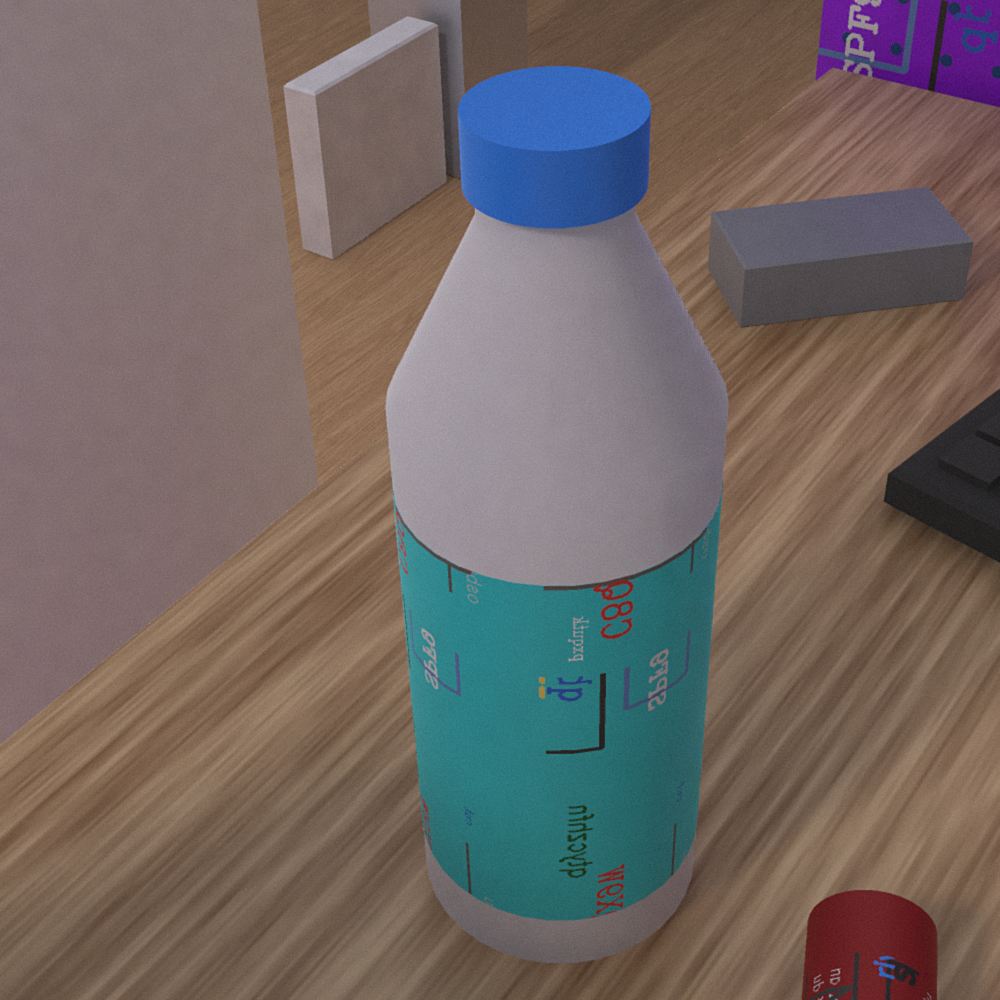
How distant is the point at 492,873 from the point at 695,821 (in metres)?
0.05

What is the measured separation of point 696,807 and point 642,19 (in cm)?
268.0

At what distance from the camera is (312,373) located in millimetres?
2006

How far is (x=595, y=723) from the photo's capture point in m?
0.29

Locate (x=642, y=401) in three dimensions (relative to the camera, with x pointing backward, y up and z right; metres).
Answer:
(-0.258, 0.016, 0.023)

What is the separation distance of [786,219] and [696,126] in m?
2.05

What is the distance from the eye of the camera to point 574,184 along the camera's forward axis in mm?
240

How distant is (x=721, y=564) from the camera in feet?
1.43

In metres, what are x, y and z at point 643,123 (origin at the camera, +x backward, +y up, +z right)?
(-0.242, 0.057, 0.022)

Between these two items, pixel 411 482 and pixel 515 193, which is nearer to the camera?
pixel 515 193

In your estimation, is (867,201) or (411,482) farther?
(867,201)

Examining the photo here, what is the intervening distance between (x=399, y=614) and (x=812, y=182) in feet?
0.90

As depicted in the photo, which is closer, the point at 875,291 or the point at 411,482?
the point at 411,482

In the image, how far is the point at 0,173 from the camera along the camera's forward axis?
2.531 ft

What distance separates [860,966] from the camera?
306 millimetres

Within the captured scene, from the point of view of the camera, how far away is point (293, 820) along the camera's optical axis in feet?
1.22

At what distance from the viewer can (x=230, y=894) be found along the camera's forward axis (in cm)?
35.4

